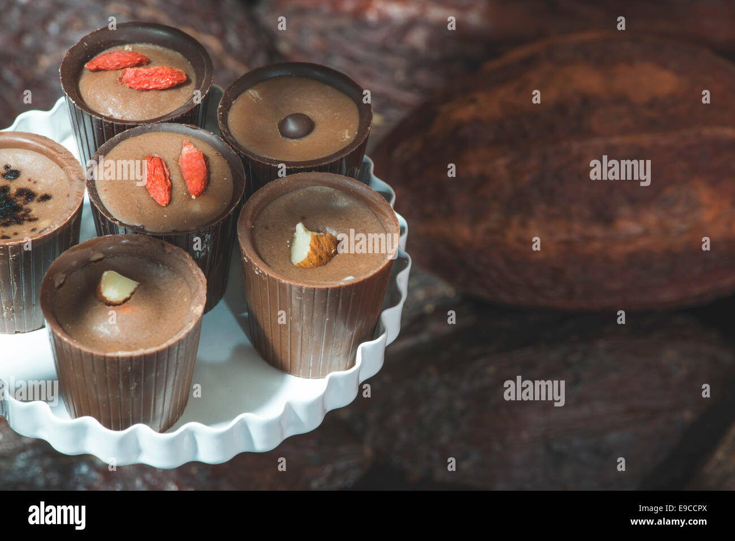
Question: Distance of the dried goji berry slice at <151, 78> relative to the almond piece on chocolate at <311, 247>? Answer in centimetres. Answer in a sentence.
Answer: Taking depth into account, the almond piece on chocolate at <311, 247> and the dried goji berry slice at <151, 78> are 5.6 centimeters apart.

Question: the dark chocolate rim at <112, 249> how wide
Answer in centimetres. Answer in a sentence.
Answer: To fit around the dark chocolate rim at <112, 249>, the fingers should spread 3.1 centimeters.

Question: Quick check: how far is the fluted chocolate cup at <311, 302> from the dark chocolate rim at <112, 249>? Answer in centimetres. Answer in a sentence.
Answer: The direct distance between the fluted chocolate cup at <311, 302> and the dark chocolate rim at <112, 249> works out to 4.0 centimeters.

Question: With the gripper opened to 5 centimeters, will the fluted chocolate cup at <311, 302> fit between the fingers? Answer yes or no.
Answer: yes

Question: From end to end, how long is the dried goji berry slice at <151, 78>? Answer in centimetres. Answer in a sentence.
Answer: Taking its longest dimension, the dried goji berry slice at <151, 78> measures about 1.5 centimeters.

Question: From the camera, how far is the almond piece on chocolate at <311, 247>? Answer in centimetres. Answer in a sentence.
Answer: The distance from the camera to the almond piece on chocolate at <311, 247> is 23.6 centimeters.

